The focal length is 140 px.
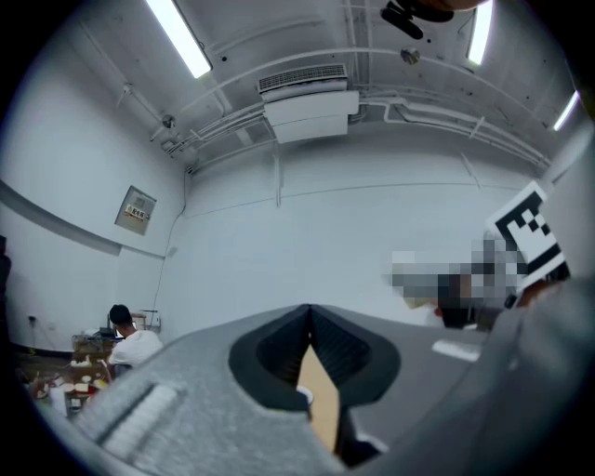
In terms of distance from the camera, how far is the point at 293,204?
135.5 cm

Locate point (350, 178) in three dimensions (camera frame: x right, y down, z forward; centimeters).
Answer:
(49.5, -59.5, 132.0)

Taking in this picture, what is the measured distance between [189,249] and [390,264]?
2.179 metres

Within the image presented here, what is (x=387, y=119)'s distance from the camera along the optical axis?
101.6 cm

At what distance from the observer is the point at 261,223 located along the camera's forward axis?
53.66 inches

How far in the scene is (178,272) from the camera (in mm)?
1415

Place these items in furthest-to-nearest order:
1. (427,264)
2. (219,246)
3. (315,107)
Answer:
(219,246), (315,107), (427,264)

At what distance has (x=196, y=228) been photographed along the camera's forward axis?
1.575 meters

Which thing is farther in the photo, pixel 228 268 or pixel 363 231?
pixel 228 268

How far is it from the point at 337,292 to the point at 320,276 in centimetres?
18.3

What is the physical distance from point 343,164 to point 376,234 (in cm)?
85.9

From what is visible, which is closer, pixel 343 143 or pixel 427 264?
pixel 427 264

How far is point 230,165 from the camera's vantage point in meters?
1.814

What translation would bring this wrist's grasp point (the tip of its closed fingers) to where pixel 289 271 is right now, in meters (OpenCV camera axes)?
(-0.105, 0.236, 1.037)

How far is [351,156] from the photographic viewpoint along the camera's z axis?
4.633 feet

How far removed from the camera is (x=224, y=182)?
5.610ft

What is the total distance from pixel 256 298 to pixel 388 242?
1.213m

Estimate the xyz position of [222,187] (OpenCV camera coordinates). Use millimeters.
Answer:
(-1058, -665, 1688)

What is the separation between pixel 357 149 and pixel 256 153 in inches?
52.93

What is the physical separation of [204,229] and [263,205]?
0.829 metres

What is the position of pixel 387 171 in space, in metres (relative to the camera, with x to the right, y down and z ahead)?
(0.897, -0.680, 1.253)

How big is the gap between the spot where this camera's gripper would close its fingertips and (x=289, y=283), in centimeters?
106.3

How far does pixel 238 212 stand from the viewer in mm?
1480

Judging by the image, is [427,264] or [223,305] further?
[223,305]

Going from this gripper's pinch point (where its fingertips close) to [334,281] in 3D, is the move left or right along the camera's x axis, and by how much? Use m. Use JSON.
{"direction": "right", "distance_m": 0.248}

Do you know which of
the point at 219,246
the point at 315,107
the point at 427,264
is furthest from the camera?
the point at 219,246

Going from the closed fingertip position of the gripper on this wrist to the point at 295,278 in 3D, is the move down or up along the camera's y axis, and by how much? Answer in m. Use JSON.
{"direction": "down", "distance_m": 0.290}
